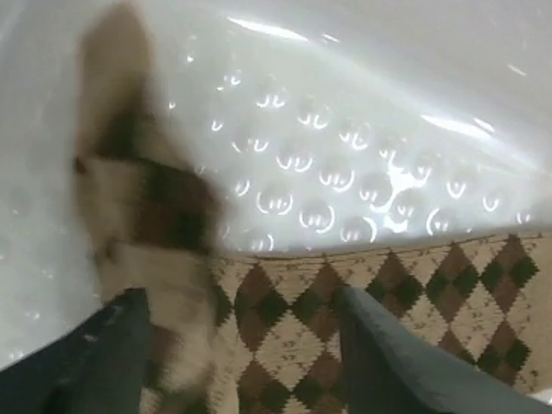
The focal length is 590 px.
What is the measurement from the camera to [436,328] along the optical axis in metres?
0.249

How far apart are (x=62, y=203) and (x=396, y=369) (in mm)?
151

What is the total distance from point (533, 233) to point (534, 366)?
6.1 centimetres

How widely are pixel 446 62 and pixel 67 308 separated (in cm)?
17.1

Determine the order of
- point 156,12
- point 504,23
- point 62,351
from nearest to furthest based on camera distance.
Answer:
point 62,351, point 156,12, point 504,23

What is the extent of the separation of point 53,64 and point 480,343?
0.204 m

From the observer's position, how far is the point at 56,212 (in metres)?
0.206

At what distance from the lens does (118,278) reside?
0.200 metres

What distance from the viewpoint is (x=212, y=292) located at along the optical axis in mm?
201

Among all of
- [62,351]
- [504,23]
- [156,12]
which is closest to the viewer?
[62,351]

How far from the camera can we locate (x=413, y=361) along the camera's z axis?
0.096 metres

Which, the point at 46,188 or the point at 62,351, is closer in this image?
the point at 62,351

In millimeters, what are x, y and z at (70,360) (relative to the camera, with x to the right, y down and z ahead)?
(-34, 25, 94)

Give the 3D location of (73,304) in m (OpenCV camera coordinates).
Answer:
(-0.075, 0.036, 0.213)

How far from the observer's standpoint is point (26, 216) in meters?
0.204

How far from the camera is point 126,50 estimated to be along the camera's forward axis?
20.0 cm

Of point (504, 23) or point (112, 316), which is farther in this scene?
point (504, 23)

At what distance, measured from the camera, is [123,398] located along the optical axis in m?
0.118

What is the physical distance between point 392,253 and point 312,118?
2.48 inches

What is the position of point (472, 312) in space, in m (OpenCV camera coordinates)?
(0.083, 0.045, 0.253)

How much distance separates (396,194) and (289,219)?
0.147 ft

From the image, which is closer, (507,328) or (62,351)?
(62,351)

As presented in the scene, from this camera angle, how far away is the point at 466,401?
3.11 inches
